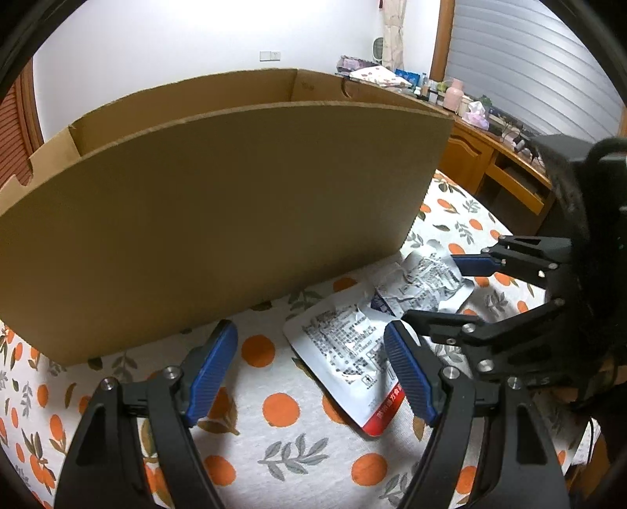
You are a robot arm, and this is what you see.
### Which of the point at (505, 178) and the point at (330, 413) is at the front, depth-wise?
The point at (330, 413)

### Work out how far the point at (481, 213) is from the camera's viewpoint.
Approx. 26cm

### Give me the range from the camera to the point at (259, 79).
Approx. 23cm

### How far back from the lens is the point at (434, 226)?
Approx. 23cm

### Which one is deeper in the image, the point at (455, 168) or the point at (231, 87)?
The point at (455, 168)

